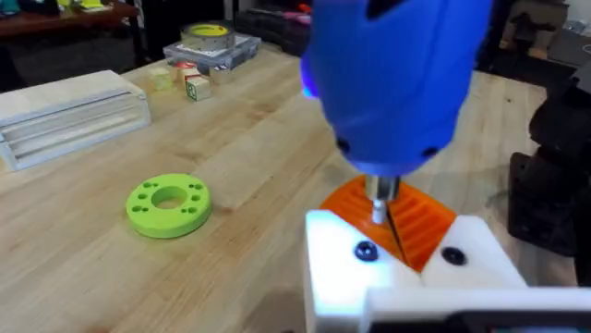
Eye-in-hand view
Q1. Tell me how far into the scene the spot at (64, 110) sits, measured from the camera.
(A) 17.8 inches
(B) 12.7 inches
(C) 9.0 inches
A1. (A)

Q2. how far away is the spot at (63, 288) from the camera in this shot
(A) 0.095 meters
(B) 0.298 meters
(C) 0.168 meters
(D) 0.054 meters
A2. (B)

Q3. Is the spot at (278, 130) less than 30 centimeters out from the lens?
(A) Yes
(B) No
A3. (B)

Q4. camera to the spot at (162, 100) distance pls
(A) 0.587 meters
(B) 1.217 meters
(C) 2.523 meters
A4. (A)

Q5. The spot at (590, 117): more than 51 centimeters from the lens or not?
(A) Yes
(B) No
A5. (B)

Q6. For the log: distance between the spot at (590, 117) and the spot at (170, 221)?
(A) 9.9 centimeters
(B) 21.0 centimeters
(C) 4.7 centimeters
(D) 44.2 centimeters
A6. (D)

